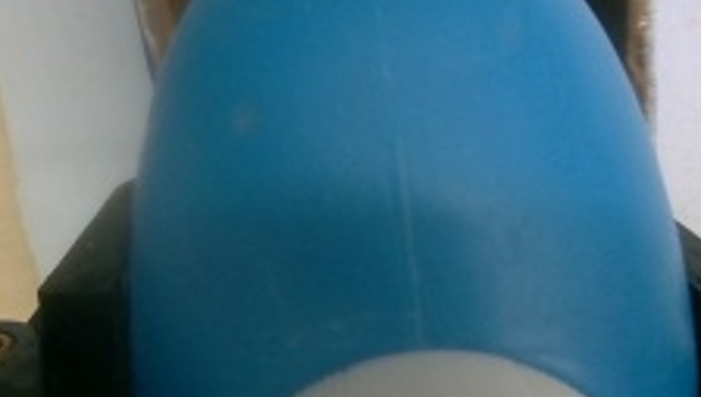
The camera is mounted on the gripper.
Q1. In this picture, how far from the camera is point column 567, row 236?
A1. 7 cm

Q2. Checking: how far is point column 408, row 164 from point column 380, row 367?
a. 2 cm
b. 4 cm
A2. a.

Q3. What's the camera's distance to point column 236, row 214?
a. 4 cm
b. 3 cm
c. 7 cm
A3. c.

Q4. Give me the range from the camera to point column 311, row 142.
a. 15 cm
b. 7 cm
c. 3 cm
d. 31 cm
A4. b.

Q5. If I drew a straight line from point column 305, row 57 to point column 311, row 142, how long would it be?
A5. 1 cm

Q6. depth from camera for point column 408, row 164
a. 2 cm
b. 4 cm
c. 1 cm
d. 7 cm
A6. d.

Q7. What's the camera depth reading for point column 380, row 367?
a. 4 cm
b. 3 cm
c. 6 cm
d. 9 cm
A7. c.

